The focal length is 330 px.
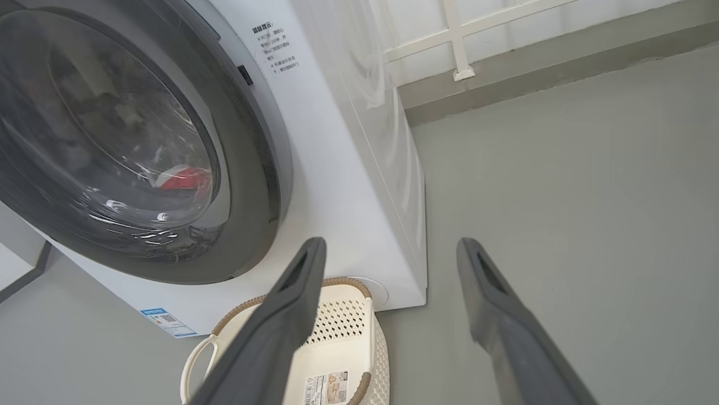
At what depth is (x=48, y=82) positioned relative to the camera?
44.5 cm

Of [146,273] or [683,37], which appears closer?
[146,273]

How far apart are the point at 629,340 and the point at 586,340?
5.4cm

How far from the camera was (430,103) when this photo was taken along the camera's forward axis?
1.087 m

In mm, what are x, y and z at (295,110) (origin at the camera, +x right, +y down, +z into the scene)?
(-71, -102, 369)

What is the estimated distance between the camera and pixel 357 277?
0.543 meters

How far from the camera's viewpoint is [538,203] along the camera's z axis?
671 mm

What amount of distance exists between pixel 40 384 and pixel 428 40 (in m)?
1.508

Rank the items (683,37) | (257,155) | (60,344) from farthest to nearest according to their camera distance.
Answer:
(60,344)
(683,37)
(257,155)

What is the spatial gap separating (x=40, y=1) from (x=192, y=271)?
0.366 metres

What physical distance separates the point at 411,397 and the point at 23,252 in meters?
1.748

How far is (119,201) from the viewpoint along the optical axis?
1.746 ft

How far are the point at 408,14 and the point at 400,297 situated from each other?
933mm

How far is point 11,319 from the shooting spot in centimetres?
127.2

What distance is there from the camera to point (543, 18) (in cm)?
104.4

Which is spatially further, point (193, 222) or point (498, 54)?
point (498, 54)

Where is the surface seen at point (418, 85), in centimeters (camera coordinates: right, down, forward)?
(21.4, -42.3, 117.3)

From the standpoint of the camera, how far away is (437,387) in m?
0.484

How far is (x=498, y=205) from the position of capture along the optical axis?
2.347 ft

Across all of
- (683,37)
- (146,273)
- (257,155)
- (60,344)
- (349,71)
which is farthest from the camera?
(60,344)

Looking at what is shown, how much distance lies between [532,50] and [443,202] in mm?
712

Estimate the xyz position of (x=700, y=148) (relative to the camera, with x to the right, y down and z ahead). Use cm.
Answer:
(68.3, -10.7, 59.7)

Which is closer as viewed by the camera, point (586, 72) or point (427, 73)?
point (586, 72)
